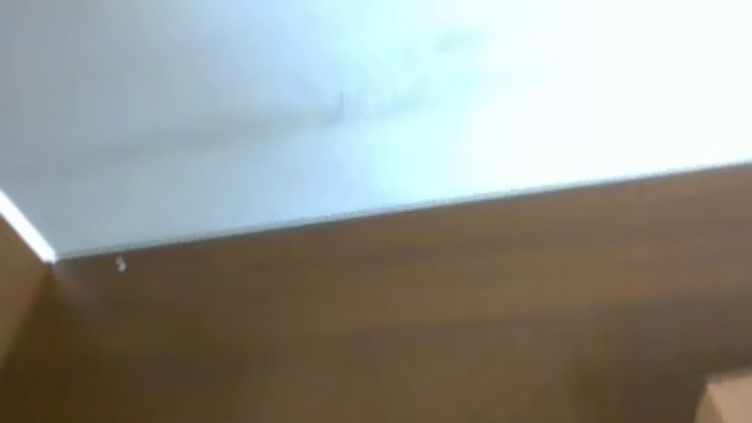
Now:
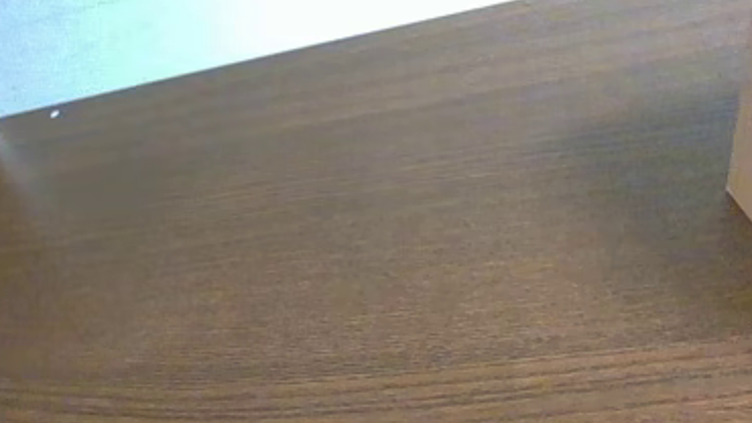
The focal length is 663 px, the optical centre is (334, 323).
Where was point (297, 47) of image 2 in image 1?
[335, 217]
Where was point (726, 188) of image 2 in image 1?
out of view
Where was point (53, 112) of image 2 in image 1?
[120, 262]
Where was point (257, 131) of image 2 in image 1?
[312, 324]
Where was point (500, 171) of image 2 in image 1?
[518, 411]
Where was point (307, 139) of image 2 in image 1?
[358, 343]
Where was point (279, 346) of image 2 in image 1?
out of view
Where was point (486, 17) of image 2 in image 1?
[499, 212]
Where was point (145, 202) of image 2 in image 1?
[227, 396]
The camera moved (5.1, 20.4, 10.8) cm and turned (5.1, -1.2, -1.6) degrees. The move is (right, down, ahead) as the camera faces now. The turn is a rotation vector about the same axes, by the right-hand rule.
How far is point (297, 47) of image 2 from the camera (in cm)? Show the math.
In image 1: (335, 217)
Lens distortion: small
With the camera's turn undone = (335, 217) rotated by (-5.1, 1.2, 1.6) degrees = (351, 277)
Shift in y = 277 - 47 = 230 px
Pixels from centre = 277 - 323 = -46 px
Depth = (focal length · move down - pixels from centre · move ahead) / shift = (663 · 20.4 - (-46) · 10.8) / 230 = (13525.2 - (-496.8)) / 230 = 14022 / 230 = 61.0 cm
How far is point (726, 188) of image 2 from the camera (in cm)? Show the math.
In image 1: out of view, so can't triangulate
Depth by eye ≈ 32.2 cm
